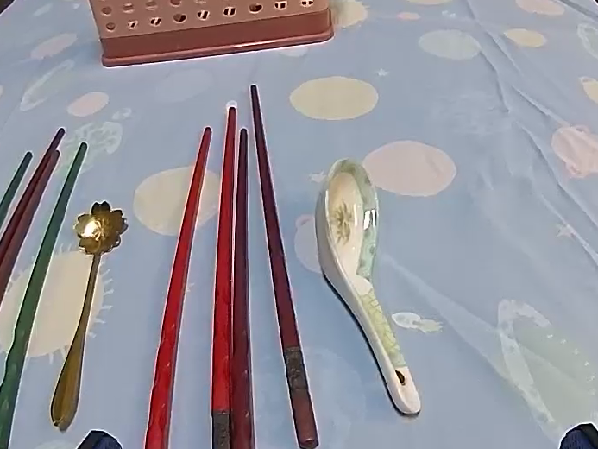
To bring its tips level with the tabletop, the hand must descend 0.058 m.
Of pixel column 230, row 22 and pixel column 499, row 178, pixel column 230, row 22 is higher.
